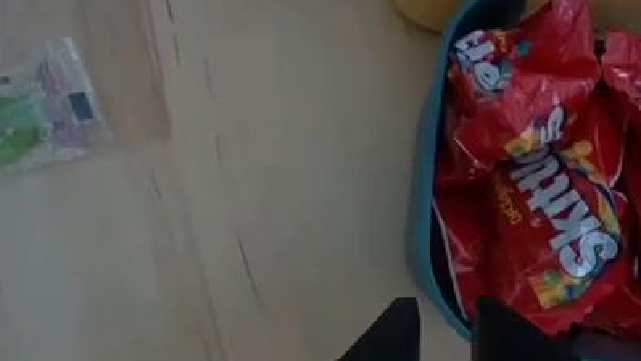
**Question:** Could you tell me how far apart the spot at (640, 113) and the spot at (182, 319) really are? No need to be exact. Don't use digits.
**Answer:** sixteen centimetres

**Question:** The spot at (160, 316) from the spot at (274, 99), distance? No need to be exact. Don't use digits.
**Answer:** eight centimetres

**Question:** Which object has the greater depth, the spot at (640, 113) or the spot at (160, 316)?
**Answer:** the spot at (160, 316)

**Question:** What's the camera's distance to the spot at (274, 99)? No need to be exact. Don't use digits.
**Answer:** nineteen centimetres

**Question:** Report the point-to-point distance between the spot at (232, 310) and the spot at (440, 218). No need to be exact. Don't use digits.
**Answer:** eight centimetres

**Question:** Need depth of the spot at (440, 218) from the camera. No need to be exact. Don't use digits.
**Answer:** fourteen centimetres

